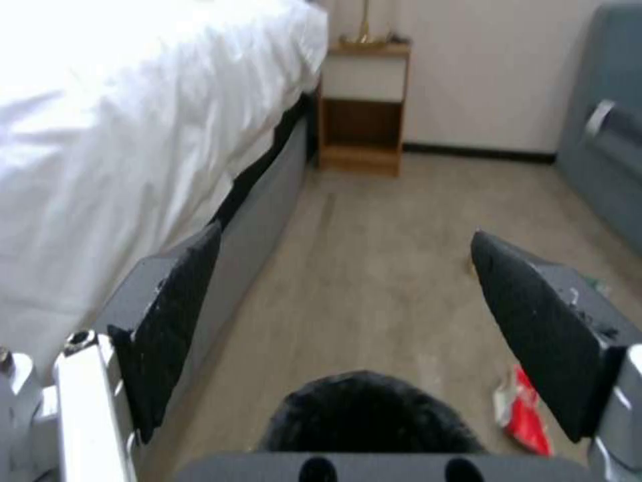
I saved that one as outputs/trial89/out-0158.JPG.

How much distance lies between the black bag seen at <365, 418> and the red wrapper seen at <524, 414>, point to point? 17.3 in
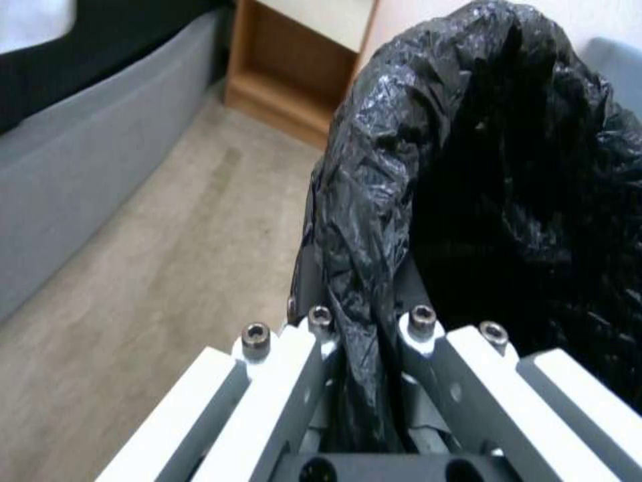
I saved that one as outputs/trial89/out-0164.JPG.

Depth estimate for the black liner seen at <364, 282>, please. 3.9 in
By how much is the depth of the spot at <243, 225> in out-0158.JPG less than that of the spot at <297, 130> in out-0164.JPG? 9.8 in
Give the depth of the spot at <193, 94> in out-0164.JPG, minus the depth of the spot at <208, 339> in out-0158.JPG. 4.8 in
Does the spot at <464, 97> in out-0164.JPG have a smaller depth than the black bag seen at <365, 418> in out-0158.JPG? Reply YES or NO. YES
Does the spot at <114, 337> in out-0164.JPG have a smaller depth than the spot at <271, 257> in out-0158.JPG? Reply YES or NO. YES
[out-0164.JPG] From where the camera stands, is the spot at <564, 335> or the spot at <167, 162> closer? The spot at <564, 335>
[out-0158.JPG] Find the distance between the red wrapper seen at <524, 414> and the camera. 25.3 in
